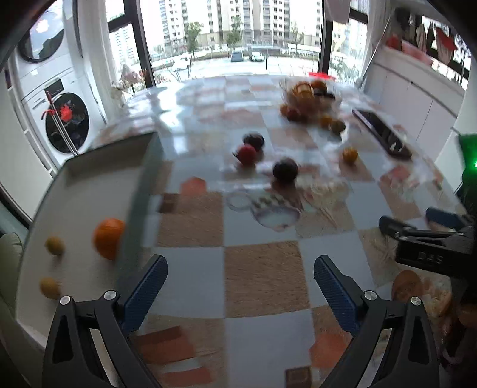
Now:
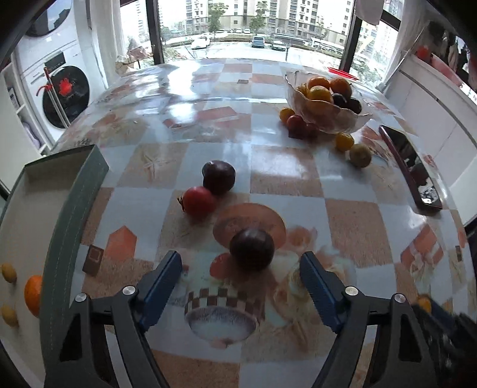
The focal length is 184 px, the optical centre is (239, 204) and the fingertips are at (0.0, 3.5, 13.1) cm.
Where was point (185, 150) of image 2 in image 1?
[224, 134]
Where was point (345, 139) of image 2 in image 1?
[326, 118]
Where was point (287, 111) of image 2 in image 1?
[284, 107]
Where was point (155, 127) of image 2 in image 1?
[192, 124]
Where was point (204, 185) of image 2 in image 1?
[248, 144]
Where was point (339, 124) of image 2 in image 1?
[320, 109]
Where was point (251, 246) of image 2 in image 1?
[285, 166]
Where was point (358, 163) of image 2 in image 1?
[337, 129]
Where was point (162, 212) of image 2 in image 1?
[221, 165]
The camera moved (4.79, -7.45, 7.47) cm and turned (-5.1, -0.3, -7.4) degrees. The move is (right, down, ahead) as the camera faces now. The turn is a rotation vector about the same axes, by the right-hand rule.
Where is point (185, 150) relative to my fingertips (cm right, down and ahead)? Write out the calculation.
In image 1: (224, 134)
Lens distortion: small
With the camera's turn undone = (224, 134) rotated by (5.1, 0.3, 7.4) degrees = (235, 113)
Parallax in x = 235 - 185 = 50 px
Pixels from centre = 235 - 239 = -4 px
Depth = (focal length * move right - pixels from centre * move ahead) / parallax = (184 * 4.79 - (-4) * 7.47) / 50 = (881.36 - (-29.88)) / 50 = 911.24 / 50 = 18.2 cm
Right of the camera: about -5.7 cm
Down from the camera: about -5.7 cm
Offset = (right, down, depth) - fingertips = (-5.7, -5.7, 18.2) - (0.0, 3.5, 13.1) = (-5.7, -9.2, 5.1) cm
Between the fingers? no
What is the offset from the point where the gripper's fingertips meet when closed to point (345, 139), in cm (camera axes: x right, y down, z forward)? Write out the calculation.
In image 1: (326, 118)
Lens distortion: too large to triangulate
Depth by eye: about 17.2 cm
Right of the camera: about 11.8 cm
Down from the camera: about -7.2 cm
Offset = (right, down, depth) - fingertips = (11.8, -7.2, 17.2) - (0.0, 3.5, 13.1) = (11.8, -10.7, 4.1) cm
Between the fingers? no
